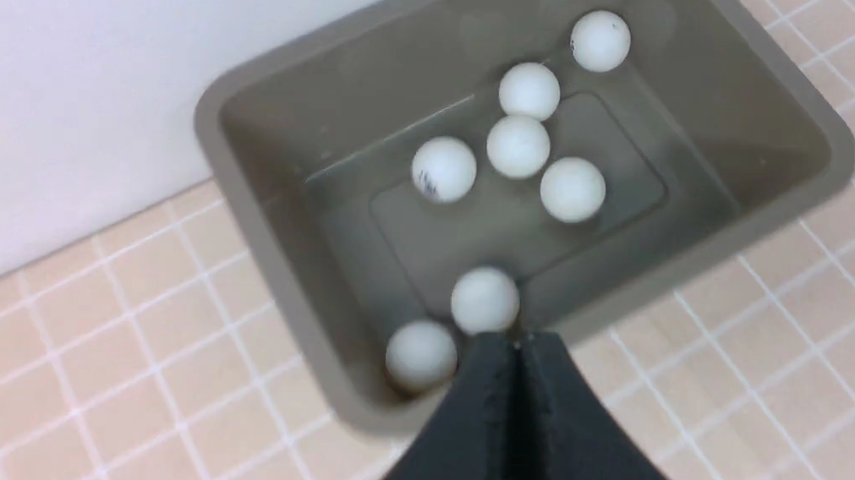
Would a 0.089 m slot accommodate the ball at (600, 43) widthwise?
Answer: Yes.
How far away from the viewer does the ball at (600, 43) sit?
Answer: 49.6 cm.
